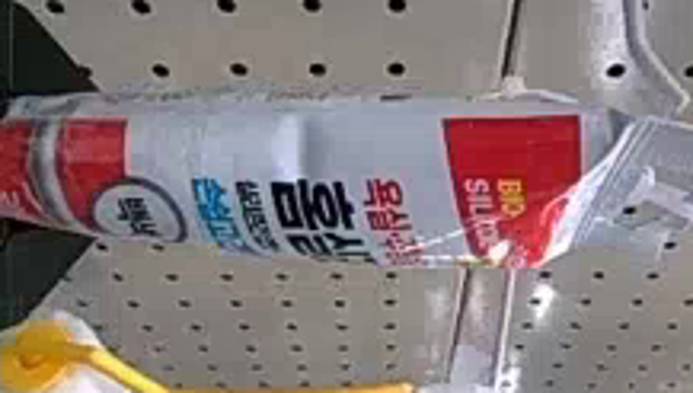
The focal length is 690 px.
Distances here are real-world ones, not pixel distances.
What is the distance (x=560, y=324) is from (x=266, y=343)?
0.179m

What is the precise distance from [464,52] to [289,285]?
183 millimetres

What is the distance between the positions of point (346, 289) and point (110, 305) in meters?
0.136

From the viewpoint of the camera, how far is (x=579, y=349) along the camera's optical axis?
0.436 metres

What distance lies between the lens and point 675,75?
0.252m

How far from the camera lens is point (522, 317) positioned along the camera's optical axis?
405 mm

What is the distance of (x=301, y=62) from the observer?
25.4 cm

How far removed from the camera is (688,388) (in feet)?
1.571

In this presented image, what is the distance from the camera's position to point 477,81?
258mm

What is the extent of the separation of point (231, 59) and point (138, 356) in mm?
269

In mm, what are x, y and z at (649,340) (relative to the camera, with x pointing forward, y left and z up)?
(422, -189, -89)

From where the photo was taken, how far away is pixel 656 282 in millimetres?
370

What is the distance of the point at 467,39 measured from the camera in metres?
0.243

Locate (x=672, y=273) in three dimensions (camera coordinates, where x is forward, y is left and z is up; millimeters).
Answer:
(361, -175, -41)

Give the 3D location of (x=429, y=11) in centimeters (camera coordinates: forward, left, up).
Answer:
(23.3, -2.9, 6.4)

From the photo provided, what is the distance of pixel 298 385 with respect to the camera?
0.488m
